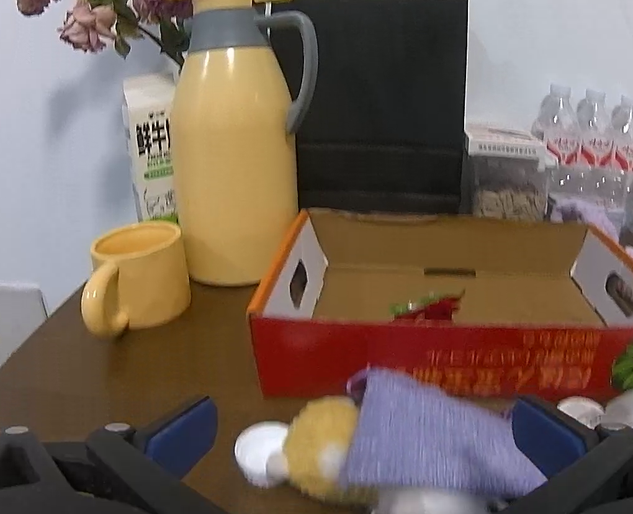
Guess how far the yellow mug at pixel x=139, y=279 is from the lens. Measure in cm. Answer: Maybe 40.8 cm.
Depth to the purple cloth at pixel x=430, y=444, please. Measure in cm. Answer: 18.4 cm.
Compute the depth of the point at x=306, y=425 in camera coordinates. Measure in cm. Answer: Maybe 23.3 cm.
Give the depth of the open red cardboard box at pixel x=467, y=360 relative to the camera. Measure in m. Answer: 0.289 m, roughly.
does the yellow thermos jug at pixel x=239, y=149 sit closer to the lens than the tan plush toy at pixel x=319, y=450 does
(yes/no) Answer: no
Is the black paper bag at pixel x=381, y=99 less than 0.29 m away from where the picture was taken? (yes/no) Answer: no
